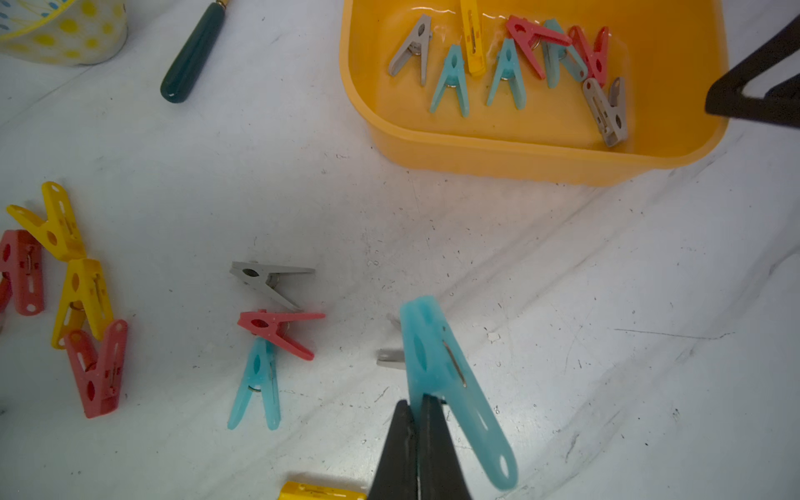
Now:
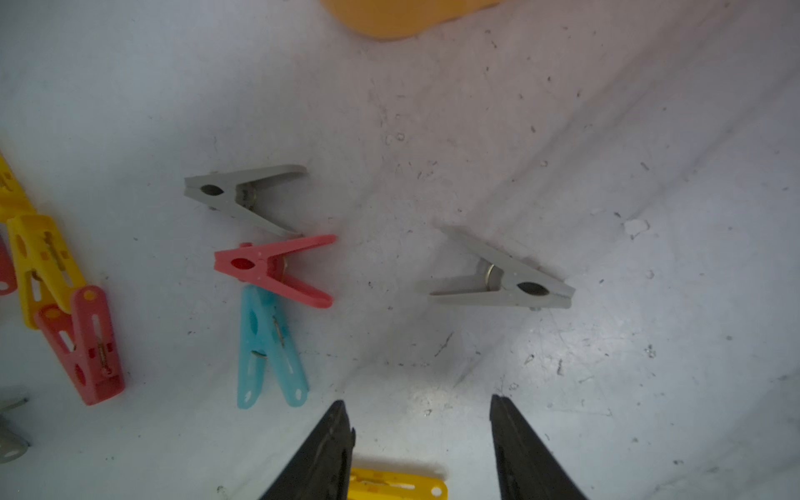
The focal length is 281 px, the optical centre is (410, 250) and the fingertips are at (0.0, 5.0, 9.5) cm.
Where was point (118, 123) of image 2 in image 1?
[185, 212]
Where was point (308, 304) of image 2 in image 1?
[298, 356]
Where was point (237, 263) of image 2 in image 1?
[255, 322]
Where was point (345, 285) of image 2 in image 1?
[323, 347]
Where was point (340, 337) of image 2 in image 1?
[312, 382]
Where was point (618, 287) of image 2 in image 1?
[483, 369]
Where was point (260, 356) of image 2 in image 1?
[252, 390]
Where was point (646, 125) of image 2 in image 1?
[501, 285]
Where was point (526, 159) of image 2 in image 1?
[443, 290]
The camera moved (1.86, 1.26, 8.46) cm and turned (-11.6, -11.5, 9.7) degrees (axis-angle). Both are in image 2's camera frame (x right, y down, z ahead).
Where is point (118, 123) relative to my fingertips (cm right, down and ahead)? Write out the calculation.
Match in image 1: (185, 212)
Lens distortion: small
With the camera's turn undone = (185, 212) rotated by (11.6, 11.5, -9.7) degrees = (253, 192)
Parallax in x = 253 - 118 = 135 px
Pixels from centre = 253 - 410 = -157 px
Depth = (focal length * move right - pixels from centre * move ahead) / parallax = (281 * 1.86 - (-157) * 8.46) / 135 = (522.66 - (-1328.22)) / 135 = 1850.88 / 135 = 13.7 cm
Right of the camera ~ -14.3 cm
Down from the camera ~ -5.8 cm
Offset = (right, down, depth) - fingertips = (-14.3, -5.8, 13.7) - (0.0, 5.0, 9.5) = (-14.3, -10.8, 4.2) cm
Between the fingers? no
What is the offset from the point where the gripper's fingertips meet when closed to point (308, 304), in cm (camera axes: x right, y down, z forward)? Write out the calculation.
Match in image 1: (298, 356)
Lens distortion: small
With the camera's turn undone = (298, 356) rotated by (11.6, 11.5, -9.7) degrees = (376, 302)
Parallax in x = 376 - 308 = 68 px
Pixels from centre = 376 - 410 = -34 px
Depth = (focal length * move right - pixels from centre * move ahead) / parallax = (281 * 1.86 - (-34) * 8.46) / 68 = (522.66 - (-287.64)) / 68 = 810.3 / 68 = 11.9 cm
Right of the camera = (x - centre x) * depth / focal length = (308 - 410) * 11.9 / 281 = -4.3 cm
Down from the camera = (y - centre y) * depth / focal length = (304 - 250) * 11.9 / 281 = 2.3 cm
Offset = (right, down, depth) - fingertips = (-4.3, 2.3, 11.9) - (0.0, 5.0, 9.5) = (-4.3, -2.7, 2.4) cm
Between the fingers? no
